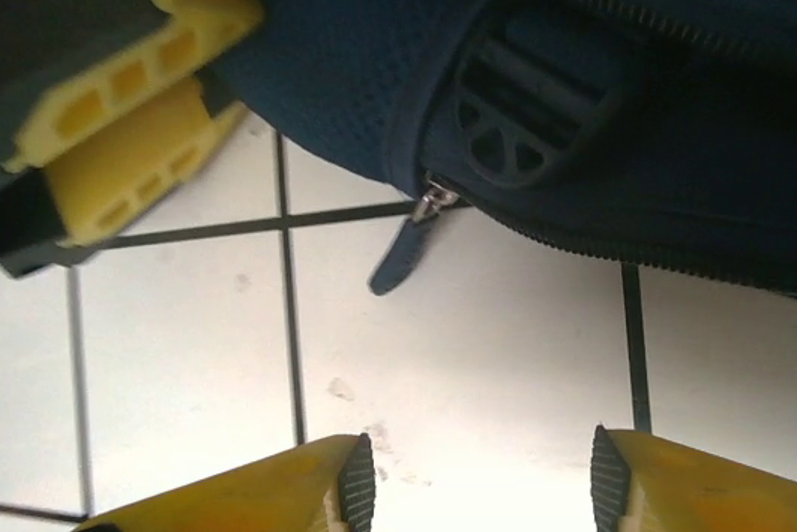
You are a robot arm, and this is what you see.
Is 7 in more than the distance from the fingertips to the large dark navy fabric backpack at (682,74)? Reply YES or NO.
YES.
